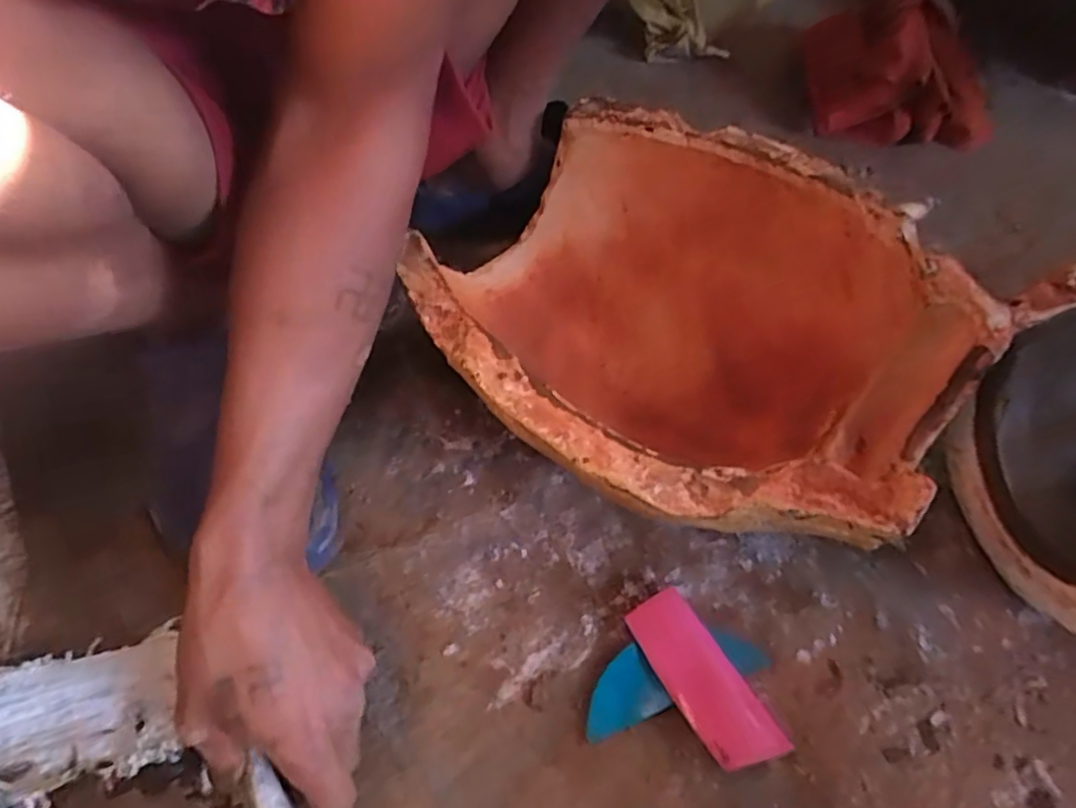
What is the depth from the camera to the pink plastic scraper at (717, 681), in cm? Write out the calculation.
Edges: (642, 603), (762, 762)
Actual span across the view ~ 12.2 cm
Span in the image = sqrt((762 - 642)**2 + (762 - 603)**2) = 199 px
Focal length ~ 640 px
Distance from the camera = focal length * actual span / span in the image = 640 * 12.2 / 199 = 39.2 cm
